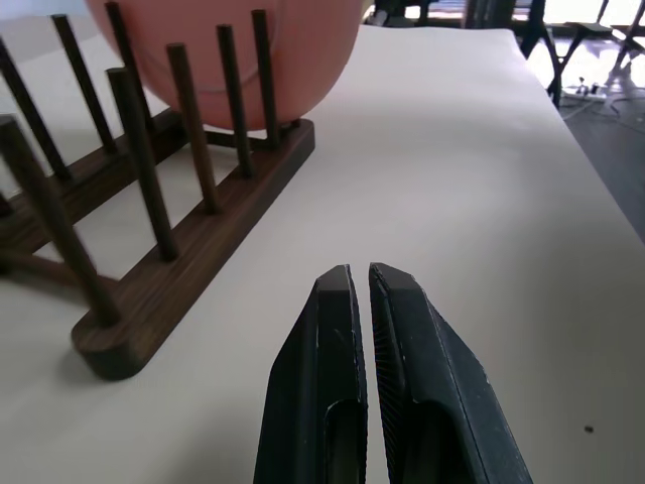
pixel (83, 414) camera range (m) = 0.139
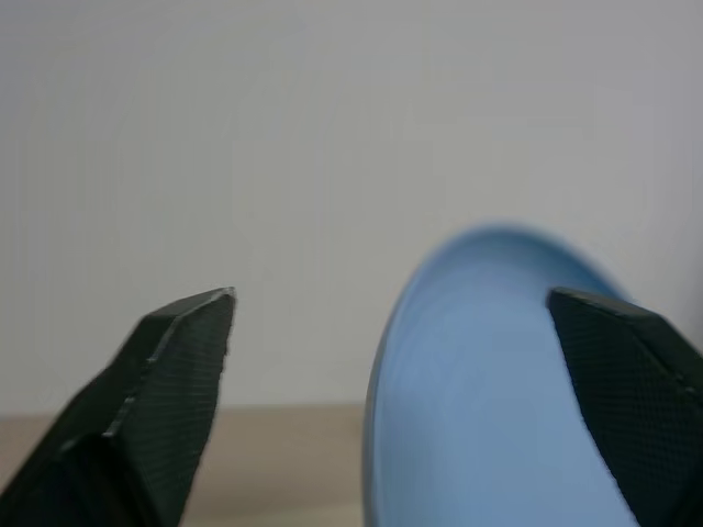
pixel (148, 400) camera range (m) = 0.062
